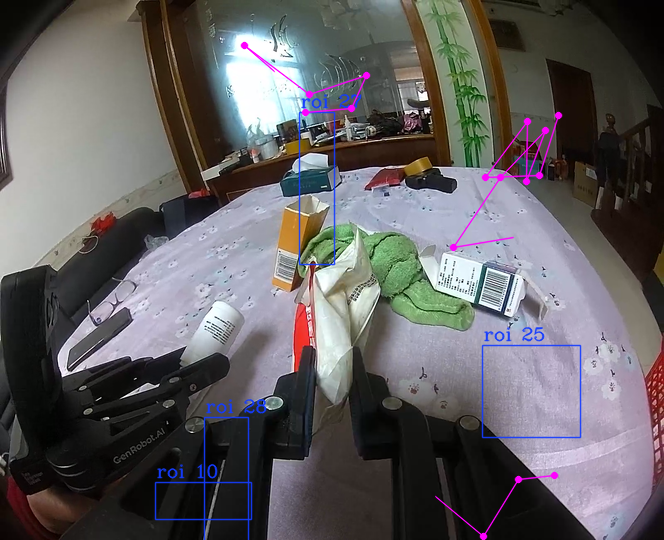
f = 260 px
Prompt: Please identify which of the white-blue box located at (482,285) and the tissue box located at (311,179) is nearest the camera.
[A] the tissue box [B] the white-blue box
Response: [B] the white-blue box

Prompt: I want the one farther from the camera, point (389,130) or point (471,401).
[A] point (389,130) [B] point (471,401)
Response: [A] point (389,130)

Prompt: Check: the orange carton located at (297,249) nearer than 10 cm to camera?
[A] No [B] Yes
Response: [A] No

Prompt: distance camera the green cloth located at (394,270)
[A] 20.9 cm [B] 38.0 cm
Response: [A] 20.9 cm

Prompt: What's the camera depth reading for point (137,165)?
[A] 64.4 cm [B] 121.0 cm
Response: [B] 121.0 cm

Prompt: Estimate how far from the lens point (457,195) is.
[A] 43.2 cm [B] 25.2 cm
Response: [A] 43.2 cm

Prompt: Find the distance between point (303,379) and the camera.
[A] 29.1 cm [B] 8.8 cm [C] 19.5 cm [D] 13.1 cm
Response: [B] 8.8 cm

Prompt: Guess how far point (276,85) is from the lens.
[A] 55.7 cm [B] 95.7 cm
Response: [B] 95.7 cm

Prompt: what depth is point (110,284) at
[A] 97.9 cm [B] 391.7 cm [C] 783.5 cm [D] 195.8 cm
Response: [A] 97.9 cm

